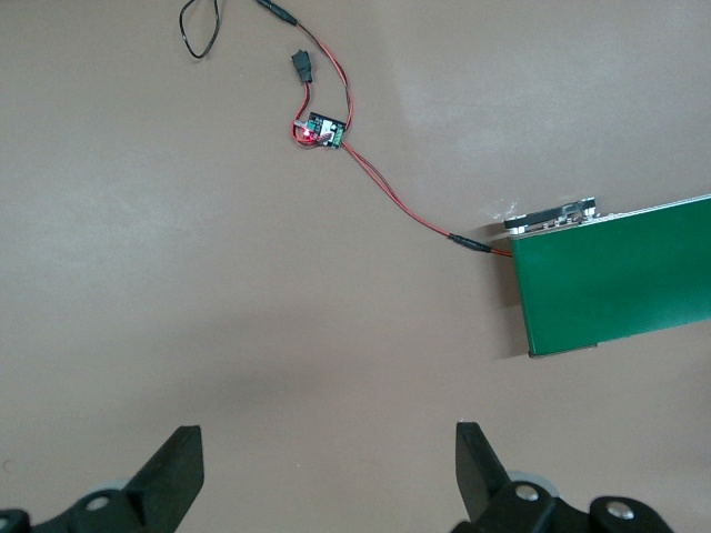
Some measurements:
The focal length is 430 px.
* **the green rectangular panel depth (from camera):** 0.518 metres
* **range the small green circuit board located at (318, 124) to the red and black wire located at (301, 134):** 0.025 metres
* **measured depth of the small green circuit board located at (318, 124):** 0.557 metres
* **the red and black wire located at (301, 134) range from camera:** 0.560 metres
